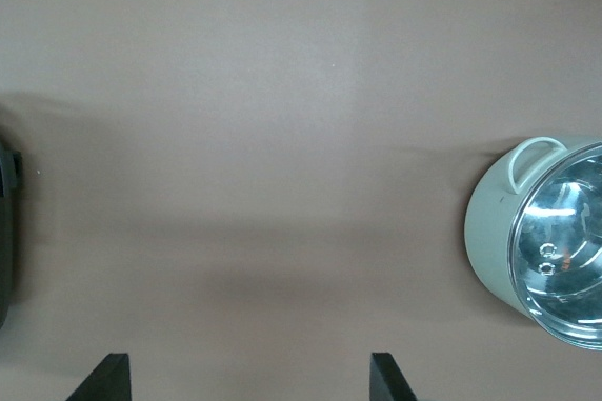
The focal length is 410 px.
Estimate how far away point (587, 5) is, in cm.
53.8
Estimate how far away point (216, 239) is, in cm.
59.4
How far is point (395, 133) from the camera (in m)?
0.568
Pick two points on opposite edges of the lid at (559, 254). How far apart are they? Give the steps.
True span: about 20.5 cm
Endpoints: (559, 161), (559, 338)
Apparent span = 338 - 161 = 177 px
